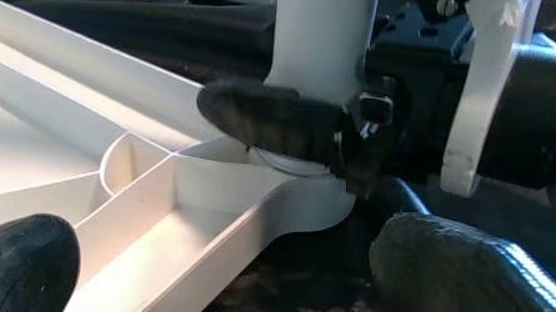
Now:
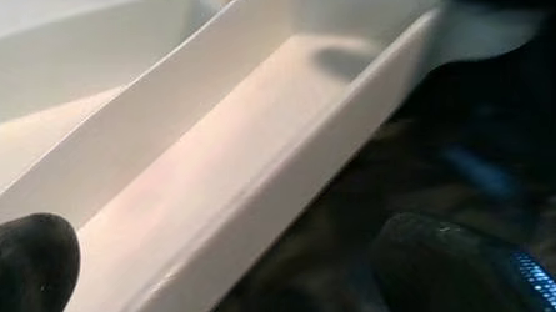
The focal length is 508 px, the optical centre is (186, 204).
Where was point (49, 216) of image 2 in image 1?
on the gripper
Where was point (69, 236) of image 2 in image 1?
on the gripper
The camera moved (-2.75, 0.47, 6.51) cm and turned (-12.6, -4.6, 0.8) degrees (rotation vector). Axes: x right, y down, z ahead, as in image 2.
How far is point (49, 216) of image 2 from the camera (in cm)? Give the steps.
Same point in image 1: it moves with the camera, so can't triangulate
Depth by eye ≈ 9.4 cm
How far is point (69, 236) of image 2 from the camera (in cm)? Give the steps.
Same point in image 1: it moves with the camera, so can't triangulate
Depth by eye ≈ 9.6 cm
